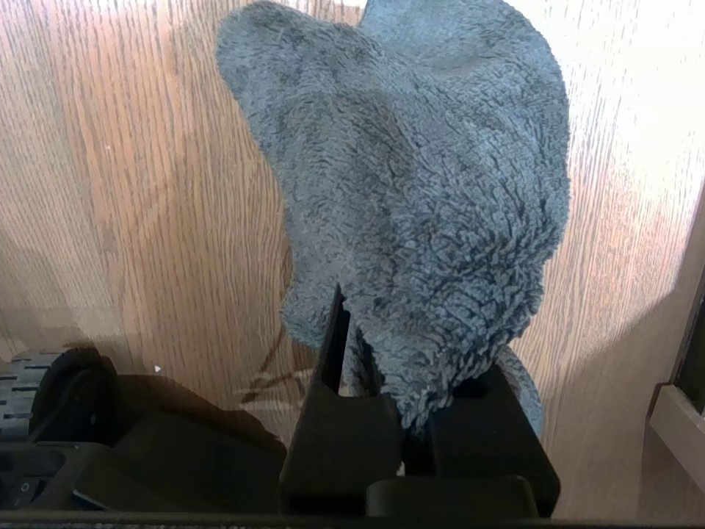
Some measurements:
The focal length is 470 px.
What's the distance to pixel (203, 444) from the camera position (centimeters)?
49.0
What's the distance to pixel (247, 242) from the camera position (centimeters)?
47.4
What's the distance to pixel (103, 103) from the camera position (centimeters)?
41.9
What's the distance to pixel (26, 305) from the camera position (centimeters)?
50.4
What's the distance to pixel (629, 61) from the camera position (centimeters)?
40.7
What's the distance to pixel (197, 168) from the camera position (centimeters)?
44.3
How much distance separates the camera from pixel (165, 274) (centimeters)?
48.9
